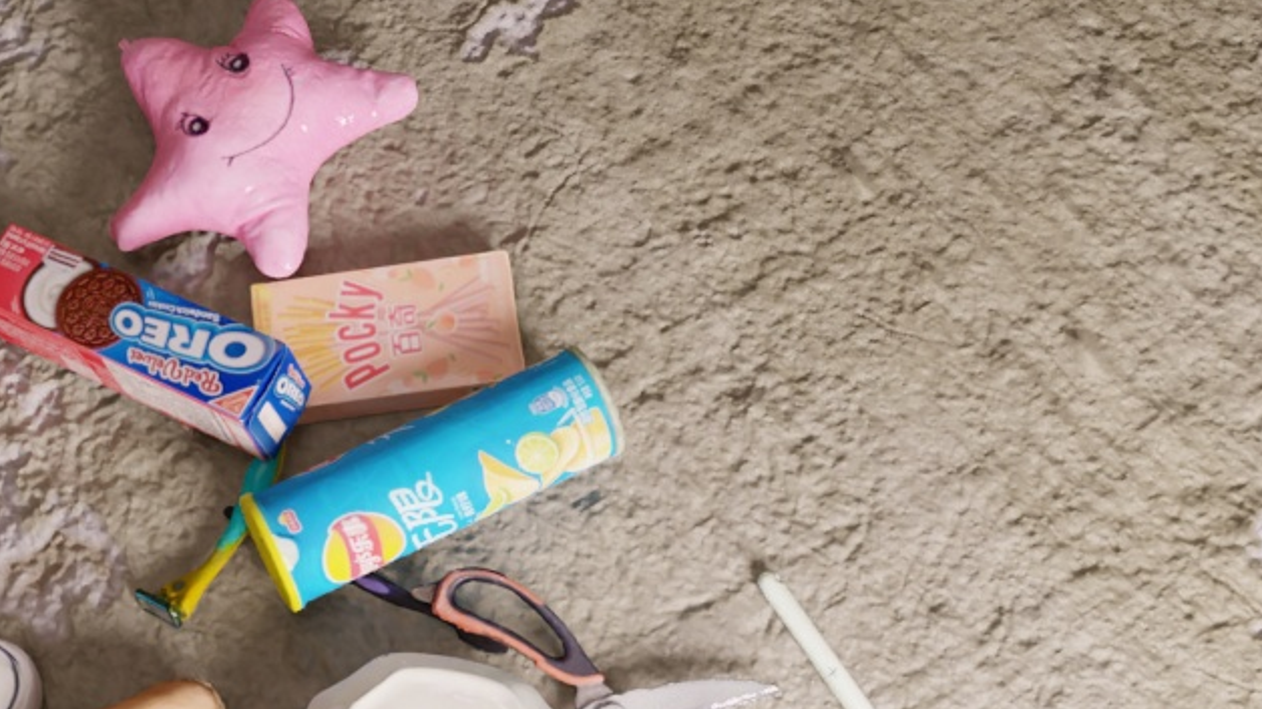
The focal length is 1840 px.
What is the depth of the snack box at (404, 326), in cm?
109.6
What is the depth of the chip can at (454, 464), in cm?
104.1
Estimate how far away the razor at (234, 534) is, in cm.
106.5
